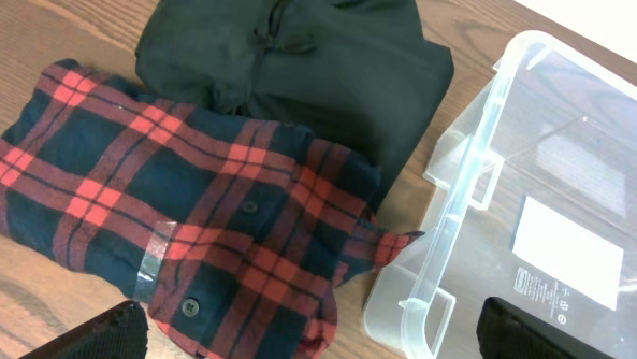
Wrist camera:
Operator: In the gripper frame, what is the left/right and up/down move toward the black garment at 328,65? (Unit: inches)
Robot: 0.9 inches right / 1.5 inches up
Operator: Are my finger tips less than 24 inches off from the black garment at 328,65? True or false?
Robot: true
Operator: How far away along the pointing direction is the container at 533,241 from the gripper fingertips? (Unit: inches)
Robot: 9.1 inches
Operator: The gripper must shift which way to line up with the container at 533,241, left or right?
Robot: right
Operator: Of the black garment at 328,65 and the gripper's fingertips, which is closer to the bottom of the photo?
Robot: the gripper's fingertips
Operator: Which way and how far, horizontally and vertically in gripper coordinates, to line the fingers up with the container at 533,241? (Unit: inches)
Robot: 9.4 inches right / 5.1 inches down
